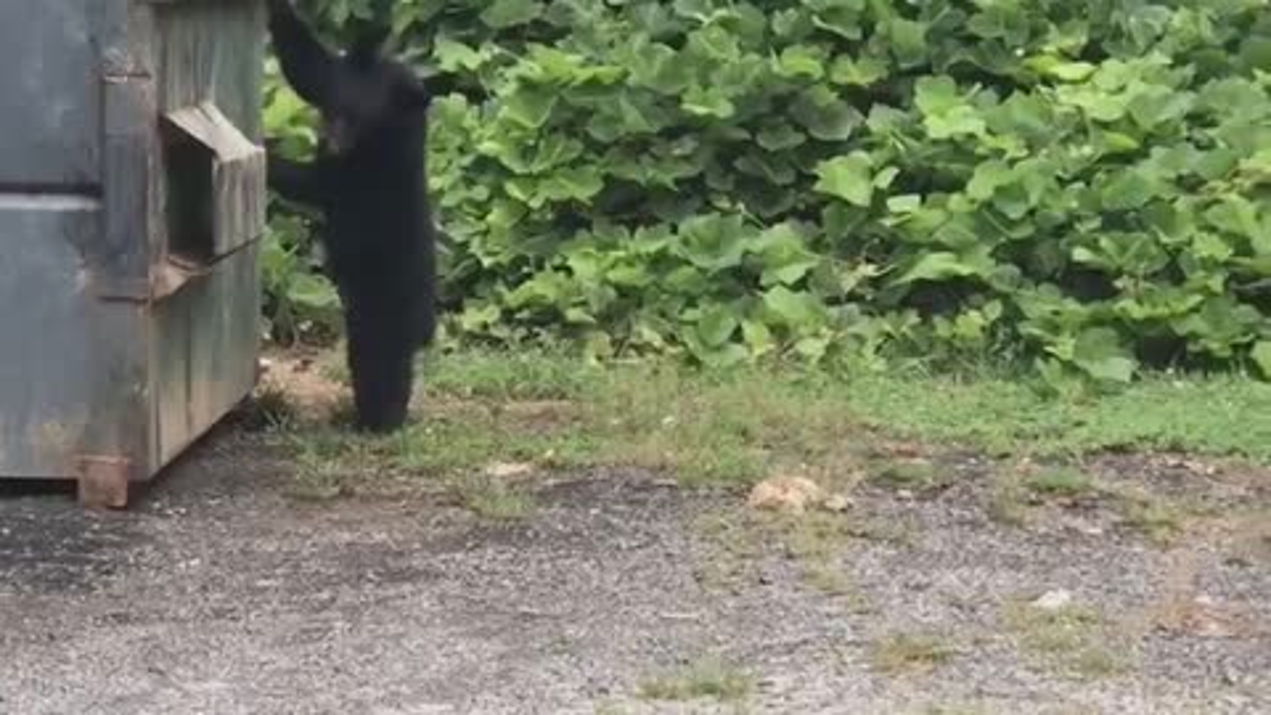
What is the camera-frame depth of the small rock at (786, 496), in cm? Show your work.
Opposite edges: (751, 489), (824, 497)
Real size across the line of sight: about 21.0 cm
Size in the image = sqrt((824 - 751)^2 + (497 - 489)^2) = 73 px
Focal length: about 2490 px
Depth = focal length * real size / size in the image = 2490 * 21.0 / 73 = 716.3 cm
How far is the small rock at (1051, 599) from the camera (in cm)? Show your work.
Opposite edges: (1030, 604), (1072, 597)
Real size across the line of sight: about 10.4 cm
Size in the image = sqrt((1072 - 1030)^2 + (604 - 597)^2) = 43 px
Depth = focal length * real size / size in the image = 2490 * 10.4 / 43 = 602.2 cm
